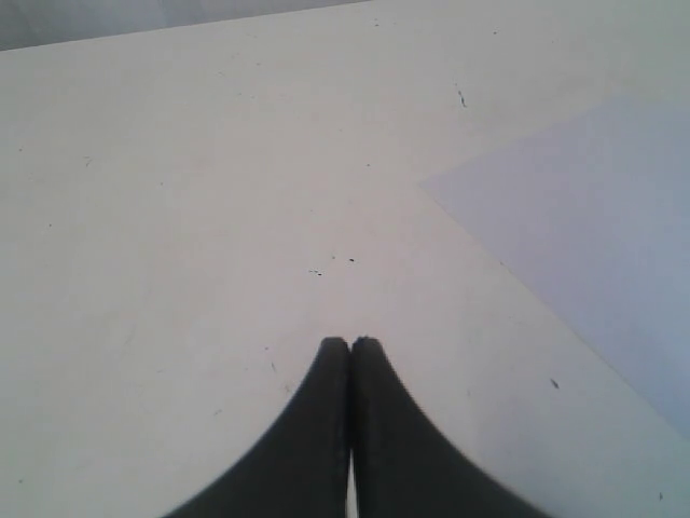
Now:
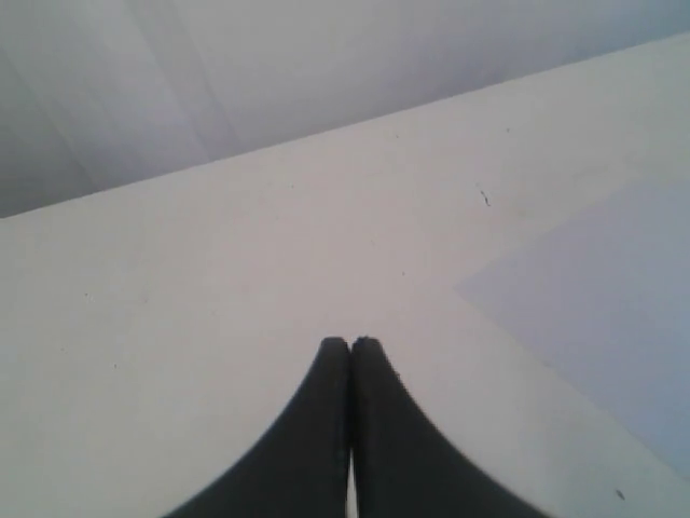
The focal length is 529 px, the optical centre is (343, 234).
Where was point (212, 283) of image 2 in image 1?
[163, 153]
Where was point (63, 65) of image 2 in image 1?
out of view
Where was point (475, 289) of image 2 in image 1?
[441, 187]
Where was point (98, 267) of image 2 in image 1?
[35, 122]
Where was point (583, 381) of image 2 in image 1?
[535, 283]
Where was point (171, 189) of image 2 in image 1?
[122, 48]
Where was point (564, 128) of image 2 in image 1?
[553, 35]
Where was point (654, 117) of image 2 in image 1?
[645, 34]
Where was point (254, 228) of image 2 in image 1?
[213, 101]
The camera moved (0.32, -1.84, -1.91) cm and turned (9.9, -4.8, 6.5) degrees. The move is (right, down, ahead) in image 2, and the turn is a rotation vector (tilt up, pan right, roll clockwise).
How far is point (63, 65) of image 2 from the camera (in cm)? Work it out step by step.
Match in image 1: out of view, so can't triangulate
Depth ≈ 68.5 cm
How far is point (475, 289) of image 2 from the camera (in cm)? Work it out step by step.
Match in image 1: (441, 187)
Lens distortion: small
Without the rotation = (441, 187) rotated by (-9.9, 4.8, -6.5) degrees = (487, 265)
Disparity in y = 265 − 289 = -24 px
Pixels from centre = 265 − 234 = 31 px
Depth = (focal length × move down − pixels from centre × move ahead) / disparity = (529 × (-1.84) − 31 × (-1.91)) / (-24) = (-973.36 − (-59.21)) / (-24) = -914.15 / (-24) = 38.1 cm
